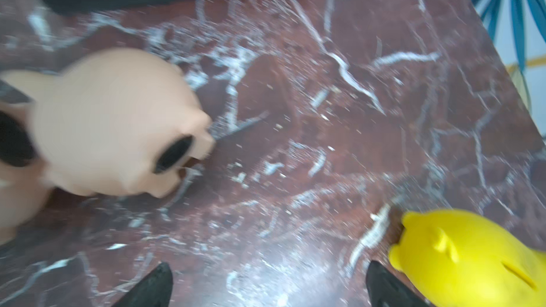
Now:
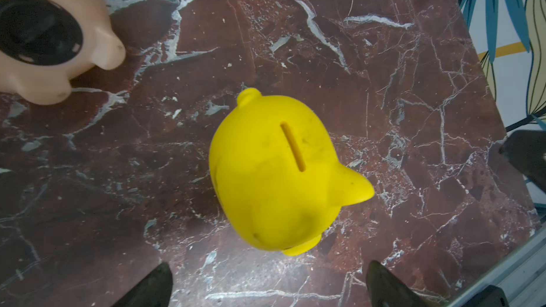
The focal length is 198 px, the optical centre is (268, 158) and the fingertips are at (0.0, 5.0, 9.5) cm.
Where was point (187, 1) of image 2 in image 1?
[238, 75]
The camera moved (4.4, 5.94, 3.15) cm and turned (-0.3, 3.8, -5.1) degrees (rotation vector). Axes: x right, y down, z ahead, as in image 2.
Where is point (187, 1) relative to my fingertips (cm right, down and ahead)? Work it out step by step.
Match in image 1: (238, 75)
Lens distortion: small
With the camera's turn undone = (238, 75) rotated by (0.3, -3.8, 5.1) degrees = (232, 70)
Disparity in y = 70 - 1 = 69 px
Pixels from centre = 70 - 158 = -88 px
Depth = (focal length * move down - pixels from centre * move ahead) / disparity = (198 * 5.94 - (-88) * 3.15) / 69 = (1176.12 - (-277.2)) / 69 = 1453.32 / 69 = 21.1 cm
Right of the camera ~ -8.6 cm
Down from the camera ~ -15.7 cm
From the fingertips = (right, down, depth) - fingertips = (-8.6, -15.7, 21.1) - (0.0, 5.0, 9.5) = (-8.6, -20.7, 11.6) cm
If I closed now, would that point be between the fingertips? no
